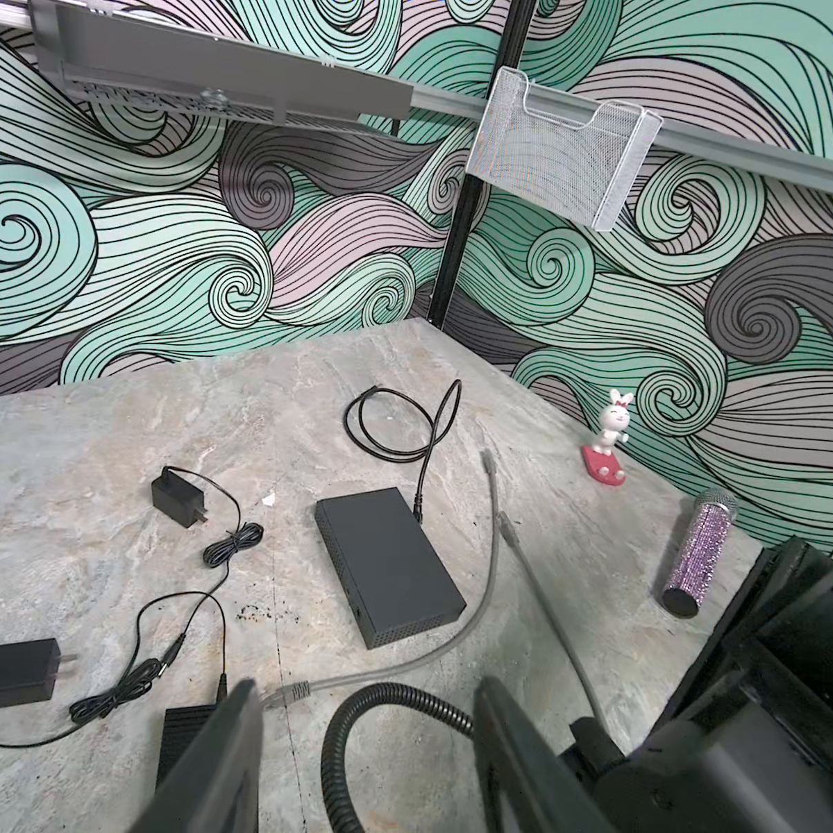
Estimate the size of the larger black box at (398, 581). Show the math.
Actual span ~ 15.7 cm
Opposite edges: (363, 493), (418, 632)
Span in the image = sqrt((418 - 363)**2 + (632 - 493)**2) = 149 px
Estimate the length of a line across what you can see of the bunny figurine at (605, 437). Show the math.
Actual span ~ 13.1 cm
Opposite edges: (601, 482), (611, 389)
Span in the image = sqrt((611 - 601)**2 + (482 - 389)**2) = 94 px
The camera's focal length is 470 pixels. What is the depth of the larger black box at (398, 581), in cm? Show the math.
Distance = focal length * actual span / span in the image = 470 * 15.7 / 149 = 49.5 cm
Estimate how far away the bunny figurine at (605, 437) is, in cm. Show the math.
Distance = focal length * actual span / span in the image = 470 * 13.1 / 94 = 65.5 cm
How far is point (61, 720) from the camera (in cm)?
34.3
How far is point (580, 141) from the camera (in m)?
0.70
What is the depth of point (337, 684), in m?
0.39
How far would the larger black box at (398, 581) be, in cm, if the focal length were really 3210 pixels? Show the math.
Distance = focal length * actual span / span in the image = 3210 * 15.7 / 149 = 338.2 cm
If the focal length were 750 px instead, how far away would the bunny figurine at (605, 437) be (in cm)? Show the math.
Distance = focal length * actual span / span in the image = 750 * 13.1 / 94 = 104.5 cm
